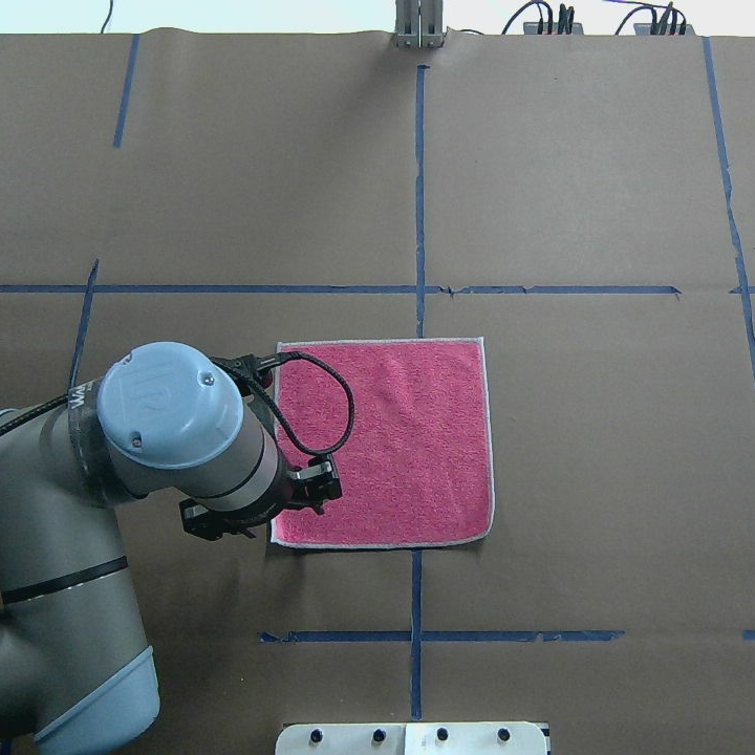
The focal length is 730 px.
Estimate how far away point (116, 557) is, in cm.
47.5
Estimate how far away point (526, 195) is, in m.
0.943
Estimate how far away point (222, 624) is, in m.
0.759
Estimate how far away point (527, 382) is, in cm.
85.6
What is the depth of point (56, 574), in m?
0.444
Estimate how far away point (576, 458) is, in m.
0.825
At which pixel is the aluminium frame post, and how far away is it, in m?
(418, 23), 0.991 m
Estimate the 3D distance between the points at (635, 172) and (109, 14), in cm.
88.6
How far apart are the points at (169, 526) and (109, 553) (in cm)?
33.7
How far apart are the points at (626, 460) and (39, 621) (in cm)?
59.4
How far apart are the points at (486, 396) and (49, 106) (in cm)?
70.9
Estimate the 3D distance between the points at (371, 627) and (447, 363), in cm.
30.4
